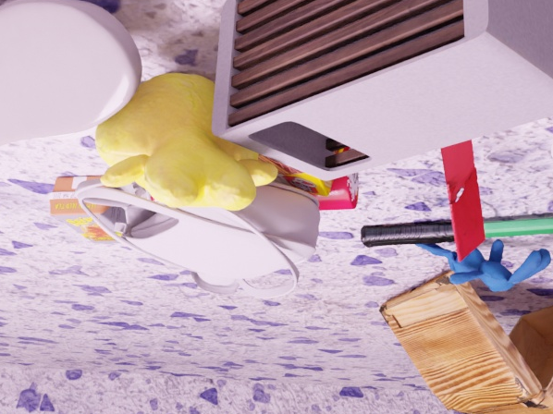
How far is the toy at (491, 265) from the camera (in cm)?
116.9
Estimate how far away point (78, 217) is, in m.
1.04
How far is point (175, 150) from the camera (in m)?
0.62
